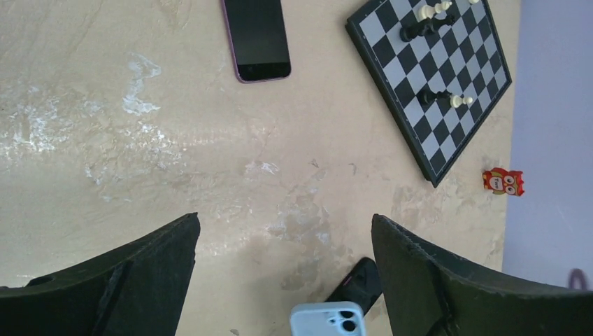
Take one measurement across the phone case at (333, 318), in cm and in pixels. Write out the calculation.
Real size ≈ 7.6 cm
Endpoints: (290, 318), (363, 318)
Size in pixels = 363 - 290 = 73 px
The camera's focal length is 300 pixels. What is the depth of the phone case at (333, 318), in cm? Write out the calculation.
Depth = focal length × real size / size in pixels = 300 × 7.6 / 73 = 31.2 cm
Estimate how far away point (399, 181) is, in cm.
50.1
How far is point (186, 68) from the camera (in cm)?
31.4
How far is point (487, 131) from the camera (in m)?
0.626
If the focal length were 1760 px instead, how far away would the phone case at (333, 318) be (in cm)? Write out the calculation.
Depth = focal length × real size / size in pixels = 1760 × 7.6 / 73 = 183.2 cm
